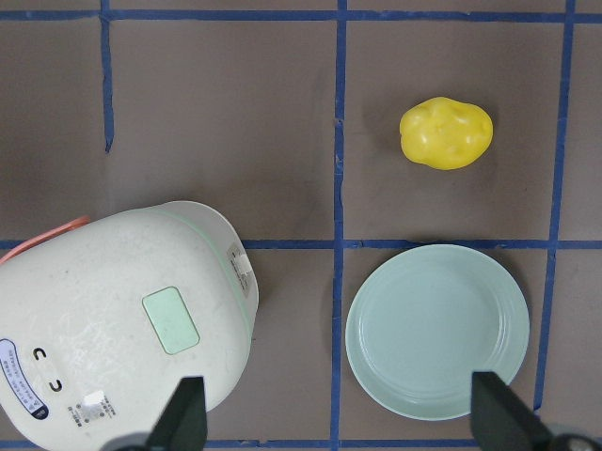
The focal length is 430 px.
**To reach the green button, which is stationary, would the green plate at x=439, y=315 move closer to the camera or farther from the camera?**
closer

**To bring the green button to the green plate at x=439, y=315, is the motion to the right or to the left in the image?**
right

